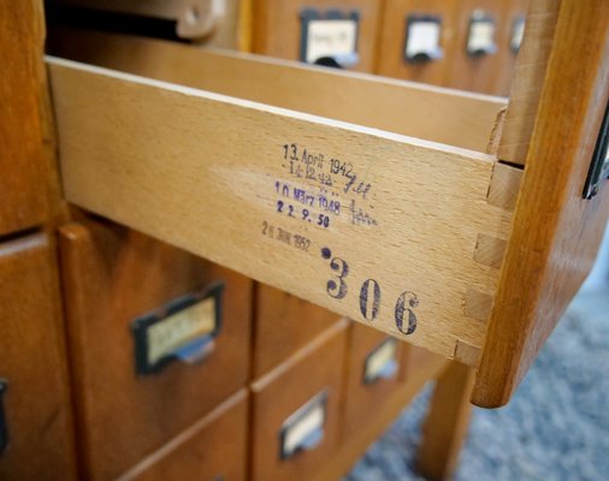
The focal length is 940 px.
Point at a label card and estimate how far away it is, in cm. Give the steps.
Pixel: (178, 331)
Opposite edges: (136, 360), (220, 302)
Apparent span = √((220 − 136)² + (360 − 302)²) = 102 px
Actual span ≈ 6.5 cm
Depth = focal length × actual span / apparent span = 940 × 6.5 / 102 = 59.9 cm
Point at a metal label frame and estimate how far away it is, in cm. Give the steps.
Pixel: (163, 315)
Opposite edges: (135, 356), (223, 286)
Apparent span = √((223 − 135)² + (356 − 286)²) = 112 px
Actual span ≈ 7.0 cm
Depth = focal length × actual span / apparent span = 940 × 7.0 / 112 = 58.8 cm
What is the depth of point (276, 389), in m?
0.720
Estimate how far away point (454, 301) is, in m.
0.403
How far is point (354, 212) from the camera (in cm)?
41.5
